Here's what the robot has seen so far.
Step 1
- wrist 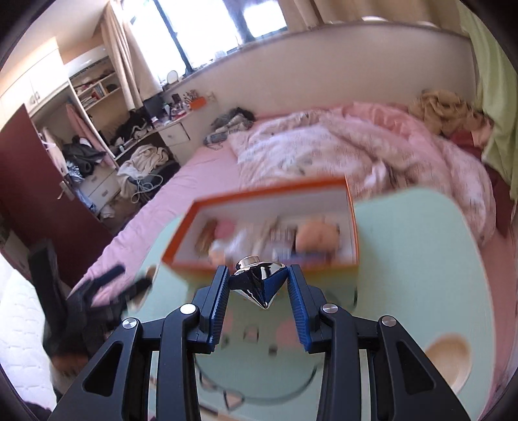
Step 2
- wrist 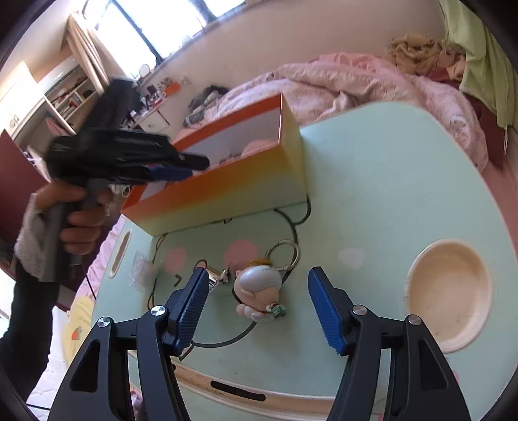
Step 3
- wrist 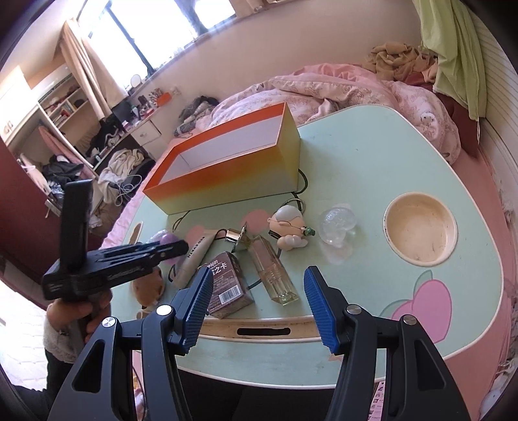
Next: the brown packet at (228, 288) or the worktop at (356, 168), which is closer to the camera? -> brown packet
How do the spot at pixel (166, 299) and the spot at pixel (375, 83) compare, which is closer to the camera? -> spot at pixel (166, 299)
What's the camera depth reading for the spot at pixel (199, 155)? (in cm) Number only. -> 36
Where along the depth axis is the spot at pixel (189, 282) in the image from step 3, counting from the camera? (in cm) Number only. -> 23
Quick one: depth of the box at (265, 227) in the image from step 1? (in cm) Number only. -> 30
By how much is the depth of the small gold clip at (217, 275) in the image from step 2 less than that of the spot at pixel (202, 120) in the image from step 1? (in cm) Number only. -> 121
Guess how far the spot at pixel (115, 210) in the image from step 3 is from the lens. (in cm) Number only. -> 155
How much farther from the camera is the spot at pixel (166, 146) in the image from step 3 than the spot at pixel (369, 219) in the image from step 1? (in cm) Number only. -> 118
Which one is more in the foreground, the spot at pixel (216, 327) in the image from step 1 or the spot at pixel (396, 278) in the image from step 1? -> spot at pixel (216, 327) in the image from step 1
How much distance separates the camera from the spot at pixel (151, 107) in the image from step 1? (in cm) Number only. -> 160
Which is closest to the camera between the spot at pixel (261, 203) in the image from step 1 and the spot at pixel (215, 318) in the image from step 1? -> spot at pixel (215, 318) in the image from step 1
